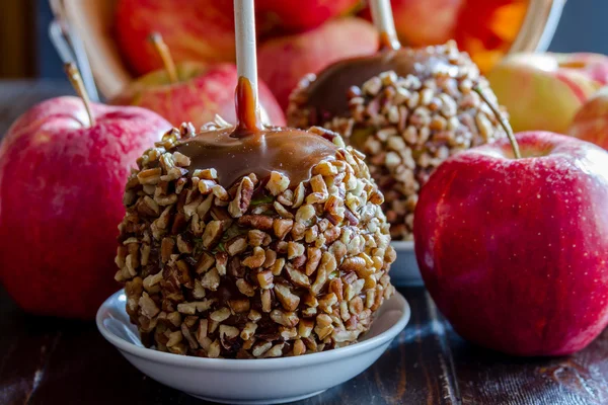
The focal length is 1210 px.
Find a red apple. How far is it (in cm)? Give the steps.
Pixel: (196, 95)
Edges: (112, 99), (279, 105)
Apparent span = √((279 - 112)² + (105 - 99)²) = 167 px
Physical span ≈ 7.5 cm
Distance from the camera = focal length × physical span / apparent span = 1210 × 7.5 / 167 = 54.3 cm
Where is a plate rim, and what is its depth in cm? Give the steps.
Pixel: (250, 361)
Edges: (107, 340), (405, 325)
Apparent span = √((405 - 107)² + (340 - 325)²) = 298 px
Physical span ≈ 9.3 cm
Distance from the camera = focal length × physical span / apparent span = 1210 × 9.3 / 298 = 37.8 cm
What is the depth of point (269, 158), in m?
0.388
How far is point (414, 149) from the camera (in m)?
0.481
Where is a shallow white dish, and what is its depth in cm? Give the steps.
Pixel: (404, 265)
Edges: (401, 241), (407, 285)
Apparent span = √((407 - 401)² + (285 - 241)²) = 44 px
Physical span ≈ 1.8 cm
Distance from the camera = focal length × physical span / apparent span = 1210 × 1.8 / 44 = 49.5 cm
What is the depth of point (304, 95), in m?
0.511
